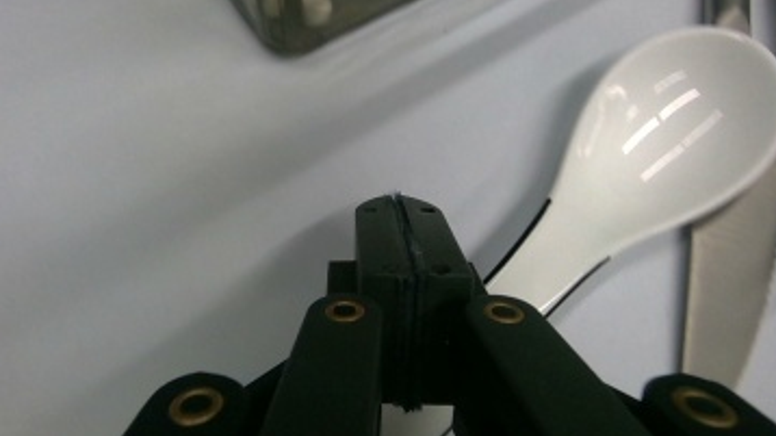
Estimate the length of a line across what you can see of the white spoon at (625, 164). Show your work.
Real size ≈ 3.9 cm
Endpoints: (588, 103), (665, 229)
Size in the image = √((665 − 588)² + (229 − 103)²) = 148 px
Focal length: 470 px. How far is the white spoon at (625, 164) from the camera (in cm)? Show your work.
Depth = focal length × real size / size in the image = 470 × 3.9 / 148 = 12.4 cm
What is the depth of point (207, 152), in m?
0.13
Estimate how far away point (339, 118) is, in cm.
13.3
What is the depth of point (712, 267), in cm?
11.6
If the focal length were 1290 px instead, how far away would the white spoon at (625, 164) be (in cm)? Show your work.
Depth = focal length × real size / size in the image = 1290 × 3.9 / 148 = 34.0 cm
